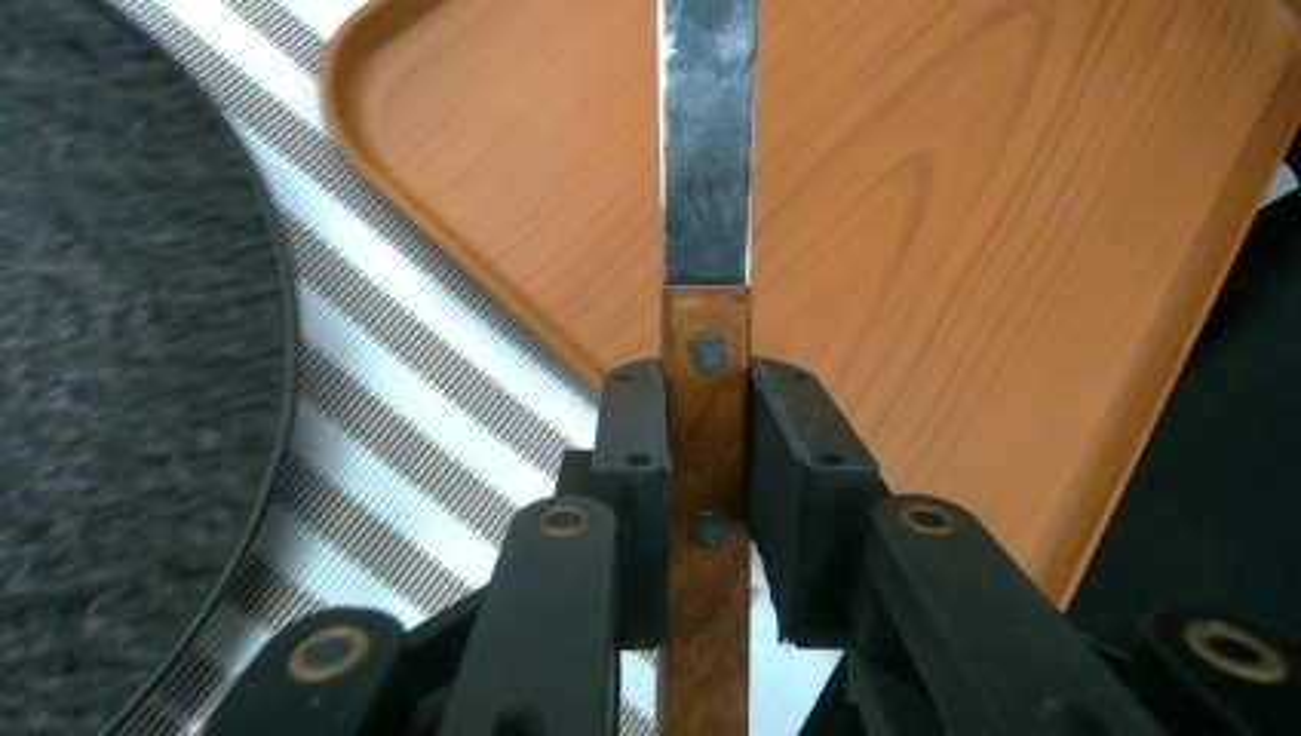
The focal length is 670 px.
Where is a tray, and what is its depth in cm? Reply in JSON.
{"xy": [1023, 148], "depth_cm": 25.9}
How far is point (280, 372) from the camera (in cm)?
15.3
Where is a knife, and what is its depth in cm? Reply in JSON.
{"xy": [707, 584], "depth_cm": 9.5}
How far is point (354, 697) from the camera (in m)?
0.050
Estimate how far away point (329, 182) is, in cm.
18.5
